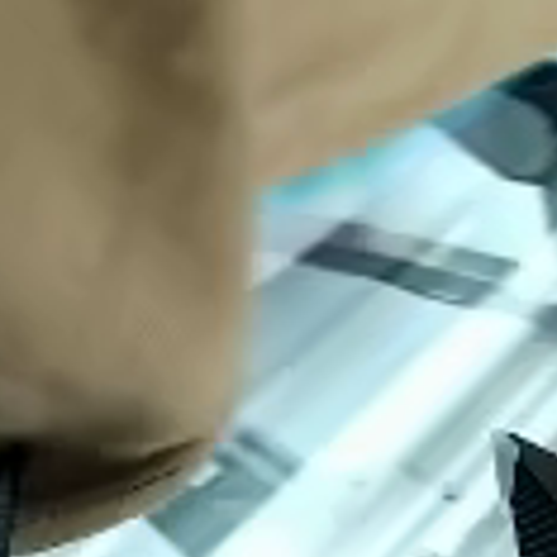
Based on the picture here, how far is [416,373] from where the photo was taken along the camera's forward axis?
434 millimetres

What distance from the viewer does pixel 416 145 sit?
1.166 ft

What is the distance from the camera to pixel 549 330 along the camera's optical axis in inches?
20.42

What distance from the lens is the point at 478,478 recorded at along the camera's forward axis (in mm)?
502

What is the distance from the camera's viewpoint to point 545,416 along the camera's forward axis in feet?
1.748

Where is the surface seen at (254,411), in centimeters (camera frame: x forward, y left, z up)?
(35.8, 0.7, -4.2)

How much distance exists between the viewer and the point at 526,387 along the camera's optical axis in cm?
52.5

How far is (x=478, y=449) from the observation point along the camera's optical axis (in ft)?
1.669

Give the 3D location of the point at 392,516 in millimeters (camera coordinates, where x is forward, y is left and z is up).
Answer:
(474, -47, -99)

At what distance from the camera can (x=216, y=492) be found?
35.8 centimetres

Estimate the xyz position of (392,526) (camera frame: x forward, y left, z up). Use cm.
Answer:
(47.2, -4.7, -10.3)

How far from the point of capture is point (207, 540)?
364 mm
